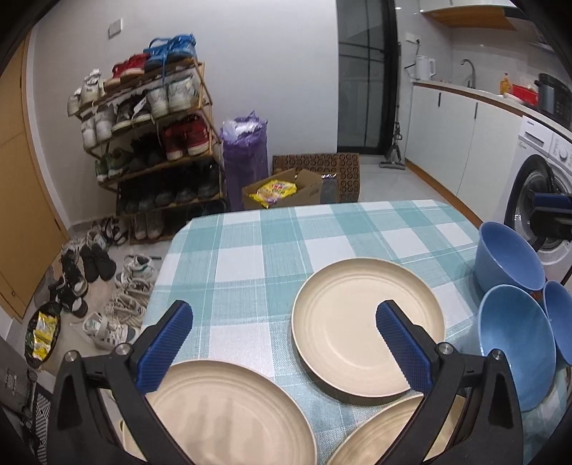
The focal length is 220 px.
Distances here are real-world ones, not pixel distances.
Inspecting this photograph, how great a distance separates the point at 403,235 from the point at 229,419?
0.411m

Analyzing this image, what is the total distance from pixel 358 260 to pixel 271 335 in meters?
0.159

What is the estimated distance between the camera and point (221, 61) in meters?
0.772

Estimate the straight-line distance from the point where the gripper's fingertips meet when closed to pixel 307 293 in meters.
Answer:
0.148

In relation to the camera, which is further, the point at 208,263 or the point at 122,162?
the point at 122,162

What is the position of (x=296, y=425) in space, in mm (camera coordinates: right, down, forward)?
(11, 178, 151)

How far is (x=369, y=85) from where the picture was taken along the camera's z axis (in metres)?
1.430

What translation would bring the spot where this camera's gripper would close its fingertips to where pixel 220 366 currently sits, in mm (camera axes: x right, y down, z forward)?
(-66, 99, 63)

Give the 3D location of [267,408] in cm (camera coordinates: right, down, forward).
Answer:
(-1.7, 17.2, 17.1)

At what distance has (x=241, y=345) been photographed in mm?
237

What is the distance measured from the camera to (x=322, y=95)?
950mm

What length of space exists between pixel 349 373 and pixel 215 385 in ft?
0.483

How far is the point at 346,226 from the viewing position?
1.352ft

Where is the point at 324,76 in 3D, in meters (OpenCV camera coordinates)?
(0.203, -0.819, 0.880)

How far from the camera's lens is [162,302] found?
0.928 ft

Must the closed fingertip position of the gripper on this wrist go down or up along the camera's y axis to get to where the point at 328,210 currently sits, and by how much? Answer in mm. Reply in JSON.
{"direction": "up", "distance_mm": 93}

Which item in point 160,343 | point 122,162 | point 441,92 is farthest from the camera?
point 441,92

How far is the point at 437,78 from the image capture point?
1.180 metres

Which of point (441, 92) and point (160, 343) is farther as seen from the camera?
point (441, 92)

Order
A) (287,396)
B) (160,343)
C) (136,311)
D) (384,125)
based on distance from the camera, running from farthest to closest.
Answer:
(384,125) > (136,311) > (287,396) > (160,343)

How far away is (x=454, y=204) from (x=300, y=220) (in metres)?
1.509

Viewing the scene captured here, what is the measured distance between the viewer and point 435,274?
0.301 metres

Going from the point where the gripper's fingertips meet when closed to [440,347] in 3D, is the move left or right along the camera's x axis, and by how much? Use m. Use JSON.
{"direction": "right", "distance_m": 0.061}

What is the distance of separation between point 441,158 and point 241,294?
5.864ft

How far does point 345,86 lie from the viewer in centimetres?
144.5

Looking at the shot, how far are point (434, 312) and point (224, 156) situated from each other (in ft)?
2.830

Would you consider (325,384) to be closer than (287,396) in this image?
No
